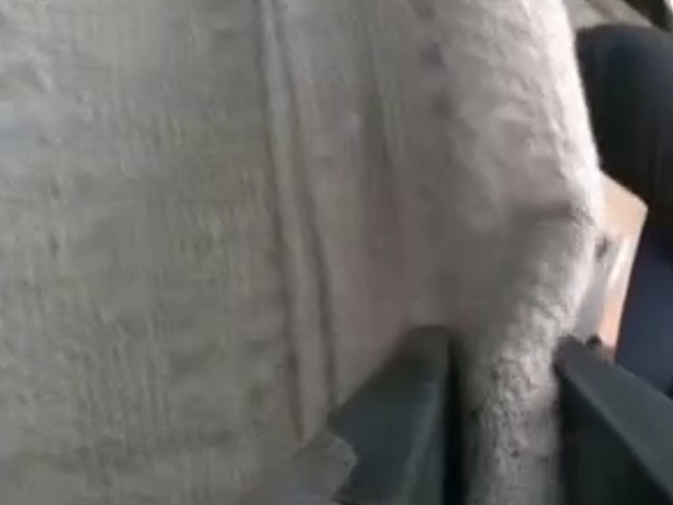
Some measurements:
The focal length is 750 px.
Q: Pixel x=572, y=478 or pixel x=485, y=234: which one is farther away from the camera? Answer in JSON.
A: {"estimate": "pixel x=485, y=234"}
Q: What's the distance to pixel x=510, y=51 from the camera position (cm)? Answer in JSON.
A: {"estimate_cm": 10.4}
Q: What is the distance between the camera and pixel x=621, y=386 (cm)? Answer in JSON.
A: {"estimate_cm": 8.3}
Q: Say the depth of pixel x=503, y=476. [cm] Answer in JSON.
A: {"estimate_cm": 9.0}
Q: Tell me the distance between the camera and pixel x=501, y=201. [cm] Answer in JSON.
A: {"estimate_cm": 10.5}
Q: Quick one: depth of pixel x=547, y=137 (cm)? Answer in JSON.
A: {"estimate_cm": 10.2}
Q: Not the pixel distance, the real one: how far is pixel x=501, y=201 from pixel x=485, y=234 (cm)? Answer in JSON.
A: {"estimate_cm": 0.5}
